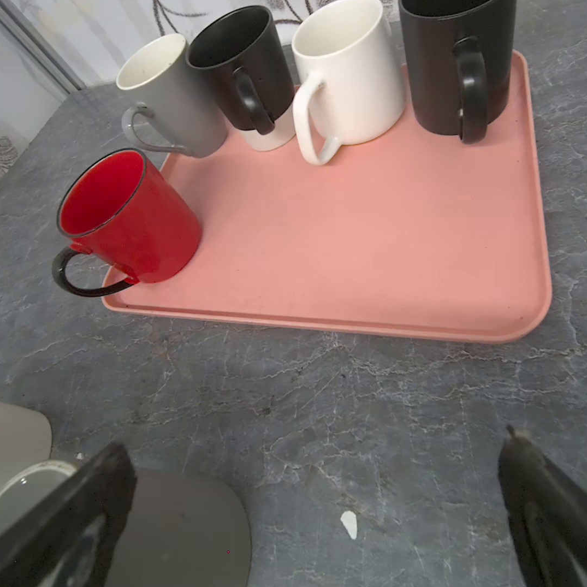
Sorting detections by x ascending, would the pink tray at (393, 241) come before or after an object sitting exactly at the image centre?
Answer:
after
Pushing the dark grey mug at (171, 98) from its right side in the image, would it travel toward the middle or the edge of the photo?
Answer:
the edge
